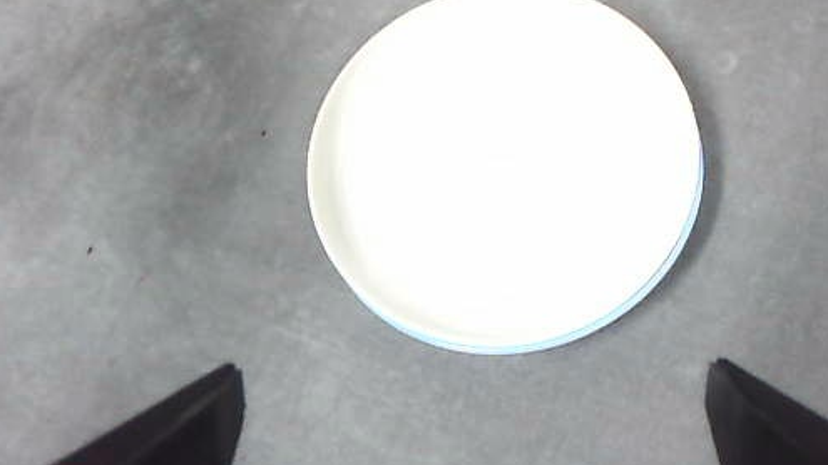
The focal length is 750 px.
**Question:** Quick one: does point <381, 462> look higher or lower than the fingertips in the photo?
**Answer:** Lower

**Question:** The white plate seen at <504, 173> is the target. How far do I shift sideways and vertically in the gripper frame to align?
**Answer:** 1.6 centimetres to the right; 6.2 centimetres down

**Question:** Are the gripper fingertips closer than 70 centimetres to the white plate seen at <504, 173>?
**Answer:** Yes

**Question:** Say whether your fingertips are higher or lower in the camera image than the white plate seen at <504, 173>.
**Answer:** Lower

